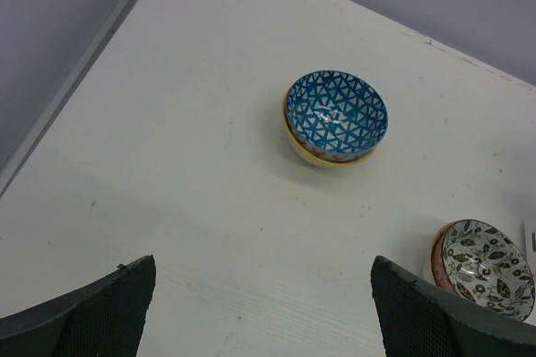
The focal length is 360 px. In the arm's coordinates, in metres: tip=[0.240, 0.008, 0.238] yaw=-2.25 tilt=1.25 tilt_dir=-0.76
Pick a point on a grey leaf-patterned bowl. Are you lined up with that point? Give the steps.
Grey leaf-patterned bowl: pixel (485, 268)
Spot straight below the gripper: (216, 334)
Error right in the image ≈ 0.310 m
Error up in the image ≈ 0.076 m
Image right, in the arm's axes = (cos(yaw), sin(yaw)) = (cos(-2.25), sin(-2.25)) = (-0.628, -0.778)
Image up, in the arm's axes = (-sin(yaw), cos(yaw)) = (0.778, -0.628)
Move = error right · image right + error up · image up = 0.310 · (-0.628, -0.778) + 0.076 · (0.778, -0.628) = (-0.136, -0.289) m
Goal = tip + move = (0.240, 0.008) + (-0.136, -0.289) = (0.104, -0.281) m
Length of the move = √((-0.136)² + (-0.289)²) = 0.319 m
Lined up (within 0.02 m)? 0.319 ≥ 0.02, so no
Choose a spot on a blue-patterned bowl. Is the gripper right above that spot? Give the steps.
Blue-patterned bowl: pixel (335, 117)
Spot straight below the gripper: (216, 334)
Error right in the image ≈ 0.129 m
Error up in the image ≈ 0.260 m
Image right, in the arm's axes = (cos(yaw), sin(yaw)) = (cos(-2.25), sin(-2.25)) = (-0.628, -0.778)
Image up, in the arm's axes = (-sin(yaw), cos(yaw)) = (0.778, -0.628)
Move = error right · image right + error up · image up = 0.129 · (-0.628, -0.778) + 0.260 · (0.778, -0.628) = (0.121, -0.264) m
Goal = tip + move = (0.240, 0.008) + (0.121, -0.264) = (0.361, -0.256) m
Length of the move = √(0.121² + (-0.264)²) = 0.290 m
Lined up (within 0.02 m)? 0.290 ≥ 0.02, so no
